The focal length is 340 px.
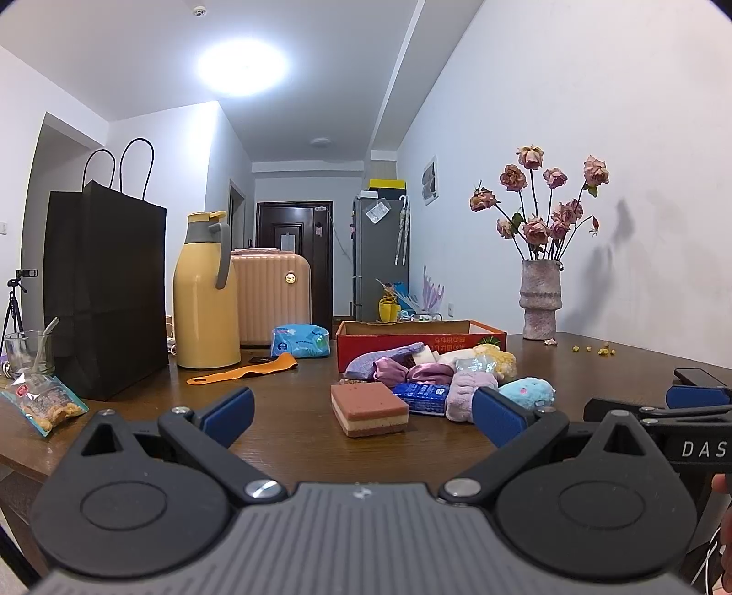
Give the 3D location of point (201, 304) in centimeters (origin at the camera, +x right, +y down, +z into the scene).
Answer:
(-30.9, -0.2, 59.6)

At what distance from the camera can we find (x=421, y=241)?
3039 mm

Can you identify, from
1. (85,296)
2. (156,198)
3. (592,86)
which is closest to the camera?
(85,296)

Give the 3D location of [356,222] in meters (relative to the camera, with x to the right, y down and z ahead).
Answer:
(-0.087, -0.858, 3.448)

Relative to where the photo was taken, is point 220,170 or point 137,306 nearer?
point 137,306

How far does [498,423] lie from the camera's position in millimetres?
114

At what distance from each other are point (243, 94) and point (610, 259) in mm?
3252

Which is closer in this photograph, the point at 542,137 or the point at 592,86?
the point at 592,86

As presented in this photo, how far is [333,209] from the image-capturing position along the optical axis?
506.3 cm

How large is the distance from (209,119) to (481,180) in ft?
8.551

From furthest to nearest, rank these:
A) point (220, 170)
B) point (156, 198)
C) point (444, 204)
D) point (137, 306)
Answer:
point (220, 170) > point (156, 198) > point (444, 204) > point (137, 306)

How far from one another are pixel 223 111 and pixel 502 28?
2.836m

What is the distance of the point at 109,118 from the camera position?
8.157ft

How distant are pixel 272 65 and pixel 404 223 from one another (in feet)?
6.667

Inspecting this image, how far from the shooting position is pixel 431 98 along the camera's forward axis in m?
2.457

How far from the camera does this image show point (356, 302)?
356.2 cm

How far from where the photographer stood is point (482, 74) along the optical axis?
4.997 ft

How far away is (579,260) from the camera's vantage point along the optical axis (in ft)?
3.259

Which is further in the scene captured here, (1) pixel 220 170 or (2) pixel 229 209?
(2) pixel 229 209

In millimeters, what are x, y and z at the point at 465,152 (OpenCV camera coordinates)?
(629, -950, 1910)

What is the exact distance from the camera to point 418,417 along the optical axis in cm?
40.8

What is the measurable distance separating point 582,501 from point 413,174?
3.453m

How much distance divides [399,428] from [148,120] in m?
3.793
